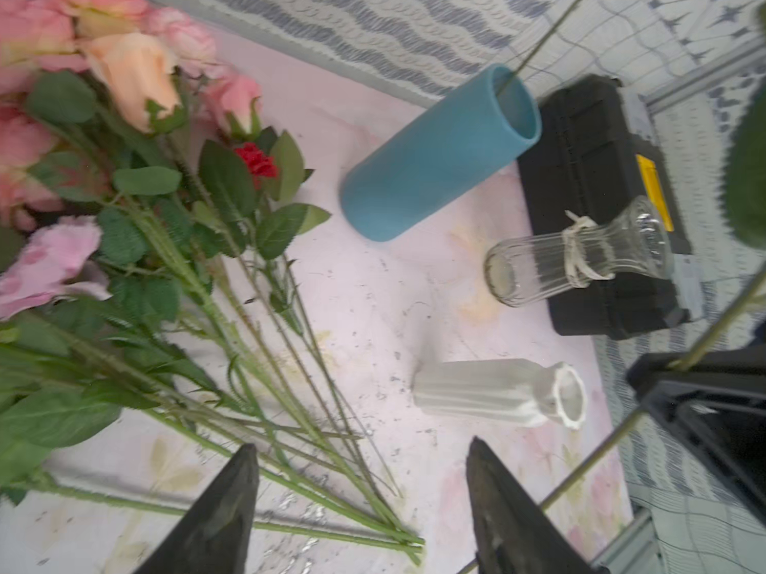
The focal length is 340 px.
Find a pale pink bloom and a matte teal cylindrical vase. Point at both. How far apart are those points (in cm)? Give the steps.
Pale pink bloom: pixel (50, 263), depth ≈ 19.1 cm
Matte teal cylindrical vase: pixel (477, 129), depth ≈ 27.8 cm
Offset across the image ≈ 28.5 cm
Depth offset = 27.8 - 19.1 = 8.7 cm
Straight-line distance = sqrt(offset across the image^2 + depth offset^2) = sqrt(28.5^2 + 8.7^2) = 29.8 cm
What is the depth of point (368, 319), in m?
0.42
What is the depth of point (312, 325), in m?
0.38
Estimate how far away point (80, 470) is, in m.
0.25
